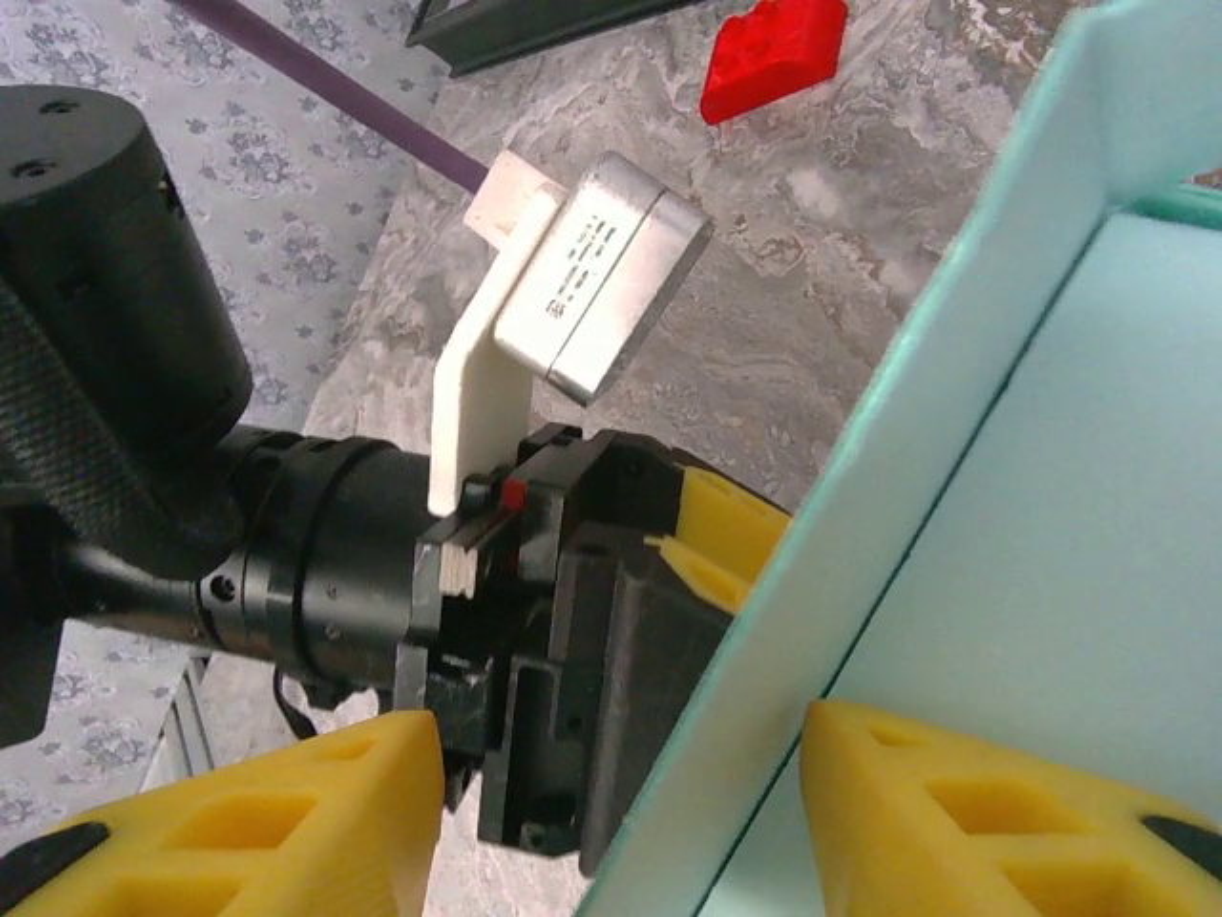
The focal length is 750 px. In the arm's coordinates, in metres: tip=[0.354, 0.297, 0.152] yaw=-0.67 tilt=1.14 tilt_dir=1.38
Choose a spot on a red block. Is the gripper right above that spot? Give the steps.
Red block: at (778, 48)
Going straight down, the gripper lands at: (1020, 789)
Offset right in the picture ≈ -0.010 m
Offset up in the picture ≈ 0.262 m
Picture right, in the arm's axes = (cos(yaw), sin(yaw)) = (cos(-0.67), sin(-0.67)) = (0.784, -0.621)
Picture up, in the arm's axes = (-sin(yaw), cos(yaw)) = (0.621, 0.784)
Move = offset right * picture right + offset up * picture up = -0.010 * (0.784, -0.621) + 0.262 * (0.621, 0.784) = (0.155, 0.212) m
Target = tip + move = (0.354, 0.297) + (0.155, 0.212) = (0.509, 0.509) m
Distance to move = sqrt(0.155^2 + 0.212^2) = 0.263 m
Lined up (within 0.02 m)? 0.263 >= 0.02, so no
